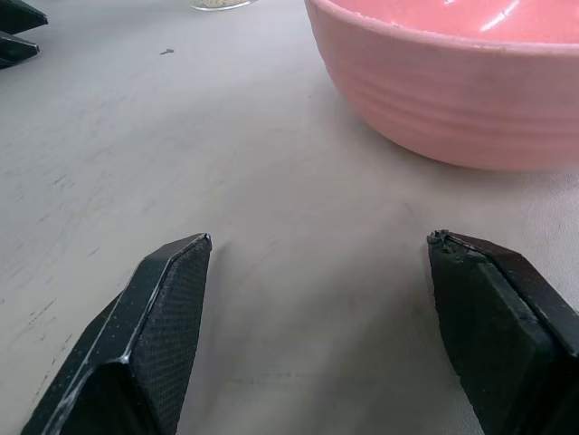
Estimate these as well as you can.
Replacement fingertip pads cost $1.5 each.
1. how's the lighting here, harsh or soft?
Mostly soft and even, with gentle shadows and a few shiny highlights.
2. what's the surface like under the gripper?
It's a pale grey-white surface with some dark scuffs and scratches.
3. Would you say the bowl at pixel (452, 82) lies more than 40 mm from where the camera is? (yes/no)
yes
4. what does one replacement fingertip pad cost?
$1.5
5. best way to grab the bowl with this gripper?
pinch it gently by the rim
